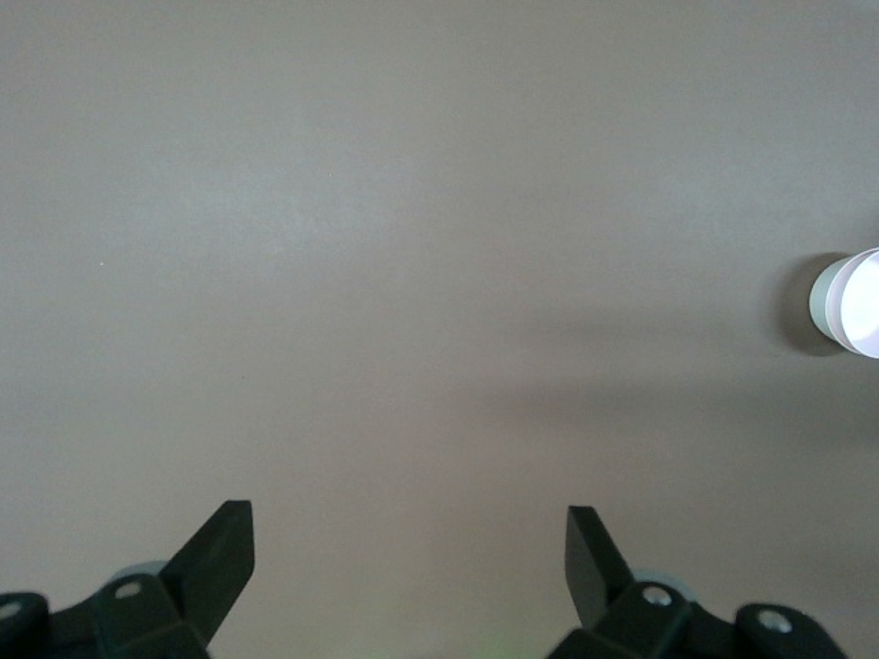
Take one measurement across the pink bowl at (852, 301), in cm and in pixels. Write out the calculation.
True size ≈ 10.0 cm
Edges: (843, 257), (843, 348)
Apparent size = 348 − 257 = 91 px
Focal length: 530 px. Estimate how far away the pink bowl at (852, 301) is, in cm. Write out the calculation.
Depth = focal length × true size / apparent size = 530 × 10.0 / 91 = 58.2 cm
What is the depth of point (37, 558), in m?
0.659
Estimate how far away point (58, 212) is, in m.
0.602
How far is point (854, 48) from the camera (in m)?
0.576
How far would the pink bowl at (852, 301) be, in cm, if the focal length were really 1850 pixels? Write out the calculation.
Depth = focal length × true size / apparent size = 1850 × 10.0 / 91 = 203.3 cm
